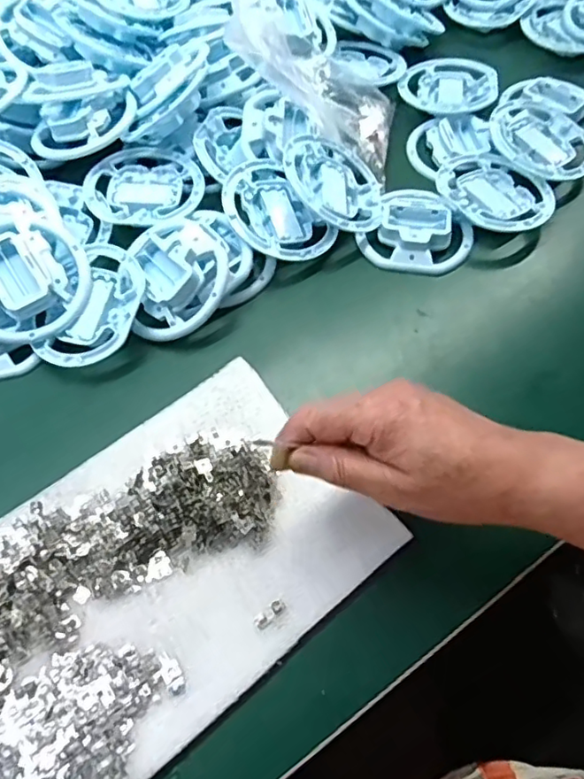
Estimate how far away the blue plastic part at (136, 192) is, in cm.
53.3
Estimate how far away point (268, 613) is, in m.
0.354
